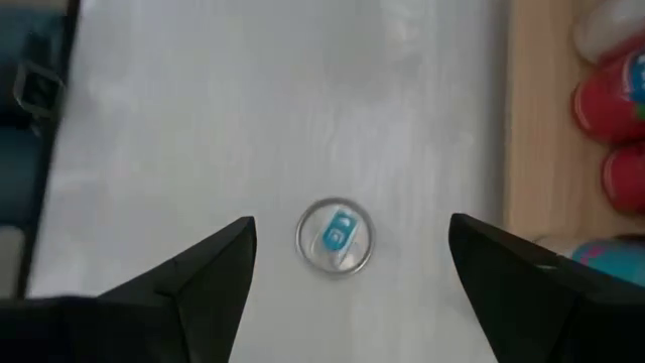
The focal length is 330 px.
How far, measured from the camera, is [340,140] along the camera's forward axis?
1.168 feet

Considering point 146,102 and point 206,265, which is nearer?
point 206,265

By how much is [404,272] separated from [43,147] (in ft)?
1.389

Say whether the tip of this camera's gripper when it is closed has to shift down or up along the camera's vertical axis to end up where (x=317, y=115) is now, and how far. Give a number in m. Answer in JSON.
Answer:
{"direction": "up", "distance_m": 0.092}

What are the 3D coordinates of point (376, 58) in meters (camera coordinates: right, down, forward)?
(0.060, -0.137, 0.365)

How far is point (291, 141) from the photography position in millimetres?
358

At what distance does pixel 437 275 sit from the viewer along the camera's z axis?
1.096 feet

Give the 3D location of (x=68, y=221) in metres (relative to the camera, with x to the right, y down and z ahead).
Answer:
(-0.281, 0.043, 0.358)

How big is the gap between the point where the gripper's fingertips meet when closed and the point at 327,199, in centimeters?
24.0

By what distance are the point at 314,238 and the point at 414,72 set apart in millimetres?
212

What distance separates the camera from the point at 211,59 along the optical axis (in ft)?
1.220

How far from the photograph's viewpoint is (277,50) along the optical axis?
37.0 centimetres

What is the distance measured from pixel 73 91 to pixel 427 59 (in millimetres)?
406

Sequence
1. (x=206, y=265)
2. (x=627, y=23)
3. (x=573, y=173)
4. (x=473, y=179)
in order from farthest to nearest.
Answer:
(x=473, y=179)
(x=573, y=173)
(x=627, y=23)
(x=206, y=265)

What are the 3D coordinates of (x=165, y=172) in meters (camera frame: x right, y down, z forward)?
(-0.172, -0.010, 0.359)

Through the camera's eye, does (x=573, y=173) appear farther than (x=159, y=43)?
No

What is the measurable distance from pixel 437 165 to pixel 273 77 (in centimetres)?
20.5

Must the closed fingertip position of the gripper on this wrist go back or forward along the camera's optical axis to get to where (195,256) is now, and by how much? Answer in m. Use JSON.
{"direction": "back", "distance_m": 0.033}

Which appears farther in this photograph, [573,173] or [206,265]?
[573,173]

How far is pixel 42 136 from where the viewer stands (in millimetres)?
369

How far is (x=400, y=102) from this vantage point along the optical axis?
0.358 metres

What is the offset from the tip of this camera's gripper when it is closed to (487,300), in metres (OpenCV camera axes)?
(0.033, 0.013, -0.023)

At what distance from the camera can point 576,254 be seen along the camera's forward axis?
8.87 inches

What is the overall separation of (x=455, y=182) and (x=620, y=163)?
0.132 m

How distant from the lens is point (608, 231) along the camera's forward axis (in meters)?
0.288

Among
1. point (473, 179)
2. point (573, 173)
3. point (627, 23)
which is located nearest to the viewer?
point (627, 23)
